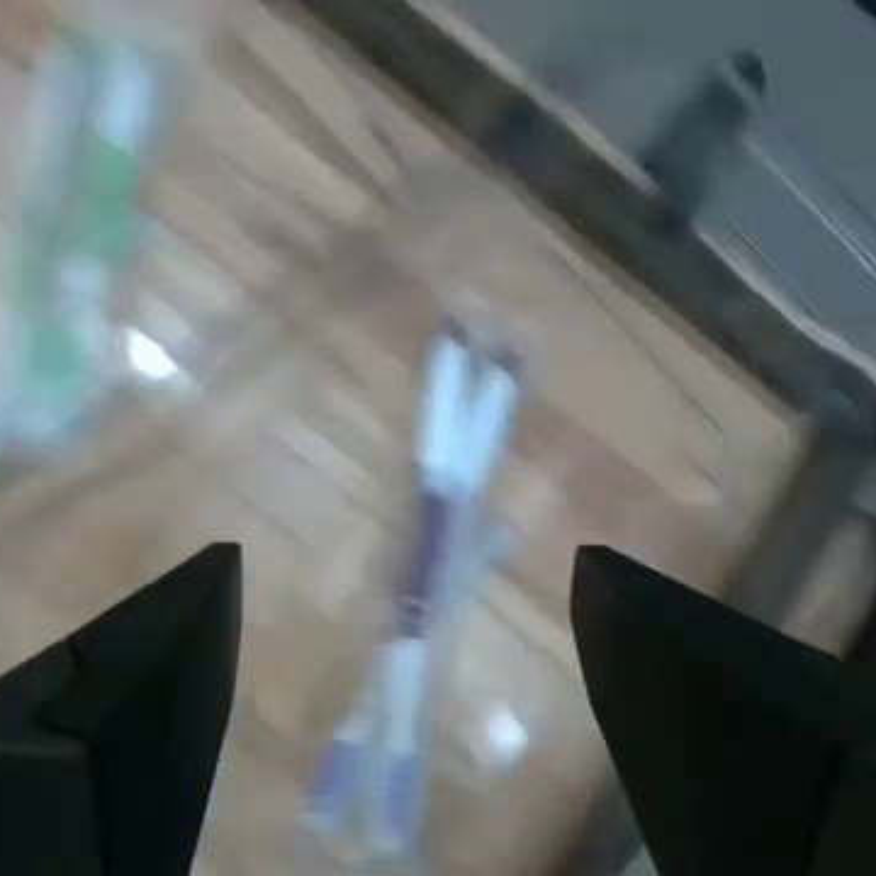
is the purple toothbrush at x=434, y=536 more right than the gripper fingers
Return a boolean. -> True
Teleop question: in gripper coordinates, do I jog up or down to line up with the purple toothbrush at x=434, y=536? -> Down
